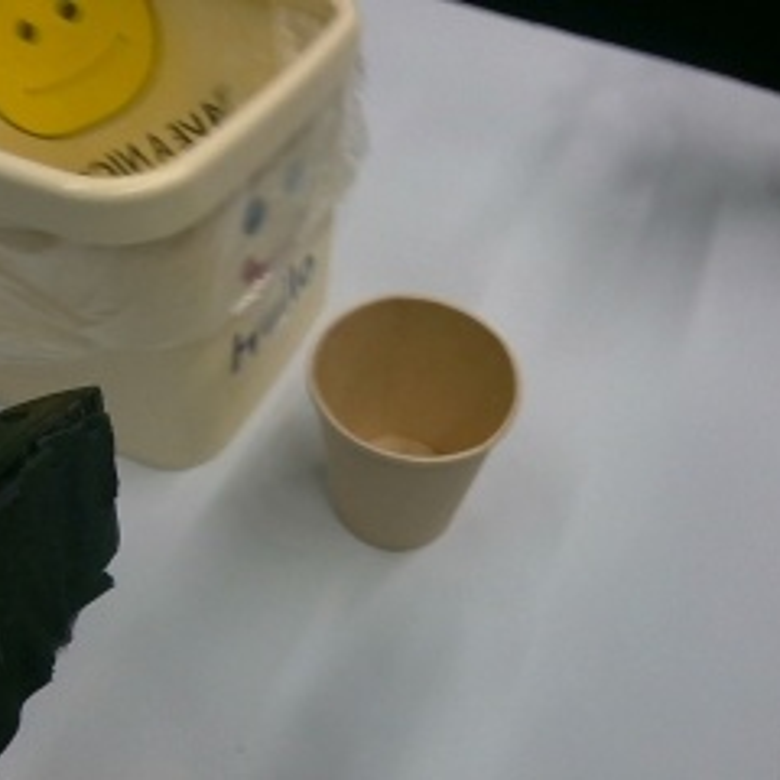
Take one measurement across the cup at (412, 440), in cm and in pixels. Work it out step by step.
True size ≈ 9.7 cm
Opposite edges: (412, 297), (412, 547)
Apparent size = 547 - 297 = 250 px
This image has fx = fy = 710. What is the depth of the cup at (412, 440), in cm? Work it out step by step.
Depth = focal length × true size / apparent size = 710 × 9.7 / 250 = 27.5 cm
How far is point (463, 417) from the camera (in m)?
0.290
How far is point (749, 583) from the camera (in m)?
0.293
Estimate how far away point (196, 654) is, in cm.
25.5
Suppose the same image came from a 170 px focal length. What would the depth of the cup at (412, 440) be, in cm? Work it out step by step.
Depth = focal length × true size / apparent size = 170 × 9.7 / 250 = 6.6 cm
